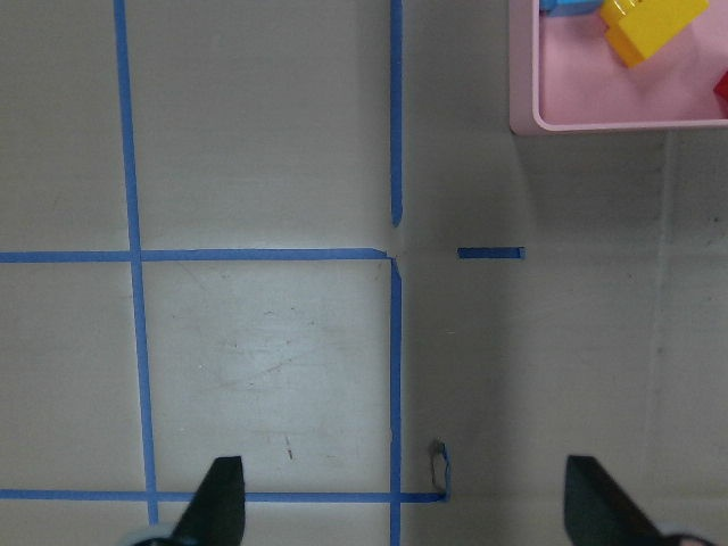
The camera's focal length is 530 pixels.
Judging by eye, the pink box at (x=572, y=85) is 458mm from the camera.
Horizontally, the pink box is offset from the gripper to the right.
